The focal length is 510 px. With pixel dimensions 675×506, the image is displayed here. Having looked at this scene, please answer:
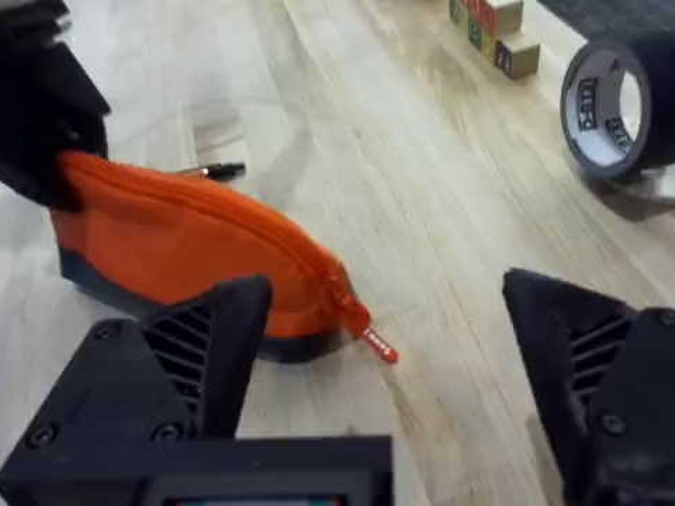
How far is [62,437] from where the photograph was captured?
11.3 cm

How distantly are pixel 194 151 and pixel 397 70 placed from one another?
8.56 inches

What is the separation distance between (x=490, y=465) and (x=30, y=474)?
22.7 cm

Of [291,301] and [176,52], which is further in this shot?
[176,52]

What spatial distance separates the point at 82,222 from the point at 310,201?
0.162 metres

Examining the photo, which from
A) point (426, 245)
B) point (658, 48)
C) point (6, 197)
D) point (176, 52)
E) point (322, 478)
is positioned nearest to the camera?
point (322, 478)

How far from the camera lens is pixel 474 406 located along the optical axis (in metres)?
0.290

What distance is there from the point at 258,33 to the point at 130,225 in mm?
382

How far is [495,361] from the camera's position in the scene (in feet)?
0.999

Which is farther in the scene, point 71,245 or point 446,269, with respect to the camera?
point 71,245

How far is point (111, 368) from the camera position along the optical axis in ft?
0.429

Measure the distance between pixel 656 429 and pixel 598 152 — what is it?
31.4 cm

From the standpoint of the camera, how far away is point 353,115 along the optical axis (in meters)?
0.488

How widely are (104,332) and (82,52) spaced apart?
2.101 ft

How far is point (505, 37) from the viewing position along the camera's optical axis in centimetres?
47.6

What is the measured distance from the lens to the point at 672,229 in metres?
0.339

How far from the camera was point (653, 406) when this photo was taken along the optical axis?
0.344 ft

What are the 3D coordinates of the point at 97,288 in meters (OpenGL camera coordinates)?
(-0.166, -0.025, -0.376)

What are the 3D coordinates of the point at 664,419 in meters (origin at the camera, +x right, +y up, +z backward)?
(0.068, -0.035, -0.102)

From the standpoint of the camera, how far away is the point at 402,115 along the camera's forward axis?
1.558 ft

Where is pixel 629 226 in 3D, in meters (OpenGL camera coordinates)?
(0.207, 0.018, -0.348)

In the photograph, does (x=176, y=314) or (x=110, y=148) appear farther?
(x=110, y=148)

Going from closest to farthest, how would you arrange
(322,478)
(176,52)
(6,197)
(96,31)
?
(322,478)
(6,197)
(176,52)
(96,31)
